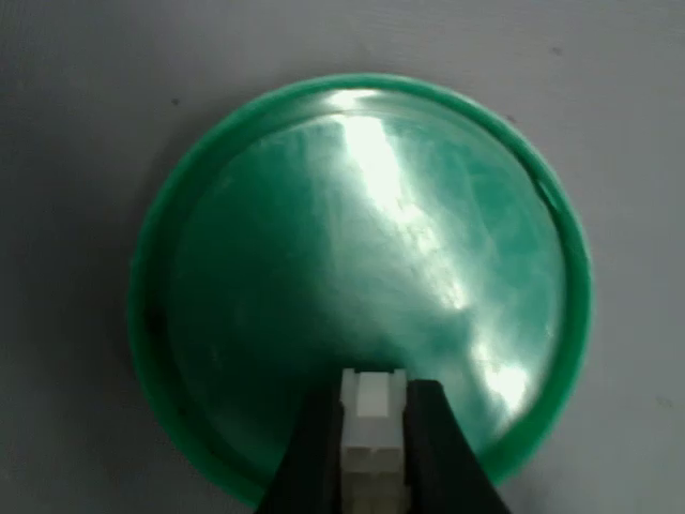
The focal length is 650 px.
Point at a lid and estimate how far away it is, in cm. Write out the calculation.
Position in the image: (362, 222)
Edges: (129, 303), (587, 263)
Span in pixels = √((587 − 129)² + (303 − 263)²) = 460 px
Real span ≈ 8.9 cm
Depth = focal length × real span / span in pixels = 650 × 8.9 / 460 = 12.6 cm
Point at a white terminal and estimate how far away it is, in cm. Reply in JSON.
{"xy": [371, 396], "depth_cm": 10.8}
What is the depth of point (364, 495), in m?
0.099
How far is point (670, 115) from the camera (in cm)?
12.9
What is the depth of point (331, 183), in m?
0.120
